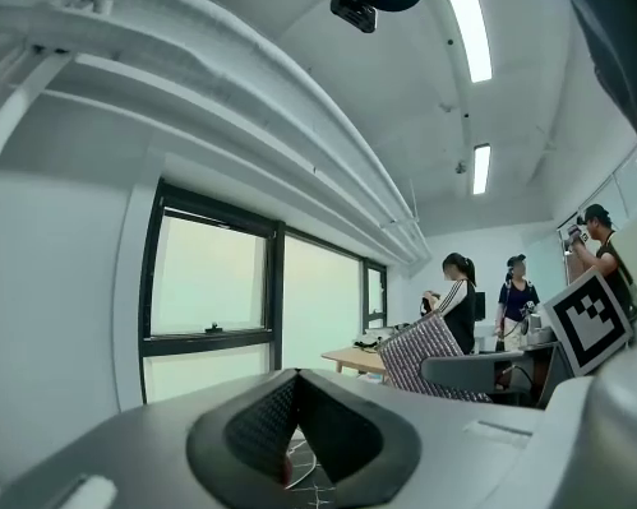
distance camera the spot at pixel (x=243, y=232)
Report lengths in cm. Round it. ~126 cm.
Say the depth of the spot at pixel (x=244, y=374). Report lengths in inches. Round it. ~44 in.
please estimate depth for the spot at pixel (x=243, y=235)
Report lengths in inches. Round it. ~52 in.
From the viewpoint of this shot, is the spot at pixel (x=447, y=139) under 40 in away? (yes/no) No.
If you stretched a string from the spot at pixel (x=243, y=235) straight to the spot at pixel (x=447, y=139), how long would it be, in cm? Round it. ~294 cm.
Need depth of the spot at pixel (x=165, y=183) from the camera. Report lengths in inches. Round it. ~34 in.
